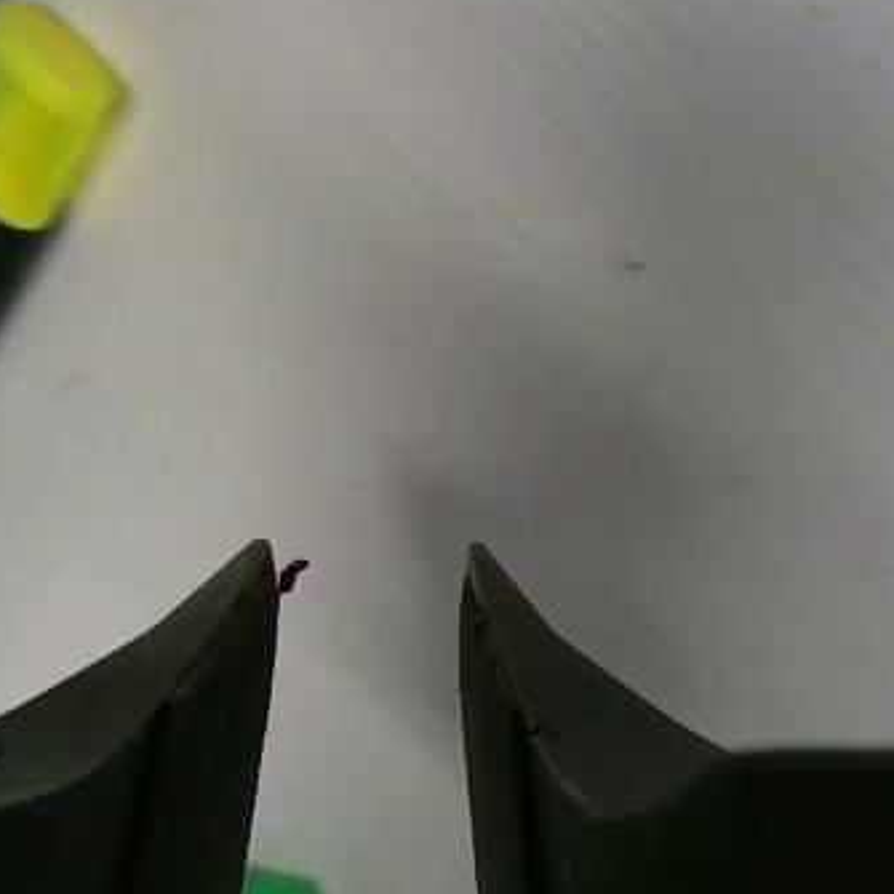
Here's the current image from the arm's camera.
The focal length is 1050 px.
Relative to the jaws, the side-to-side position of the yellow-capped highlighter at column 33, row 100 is 60 millimetres to the left.
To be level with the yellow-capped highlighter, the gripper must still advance 79 millimetres.
